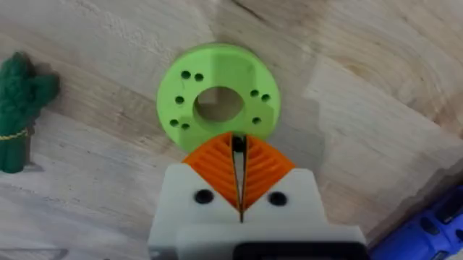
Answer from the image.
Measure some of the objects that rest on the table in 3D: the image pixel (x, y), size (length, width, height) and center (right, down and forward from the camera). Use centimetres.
- green ring with holes: [202, 68], [8.5, 7.1, 2.3], [-1.1, -2.6, 19.1] cm

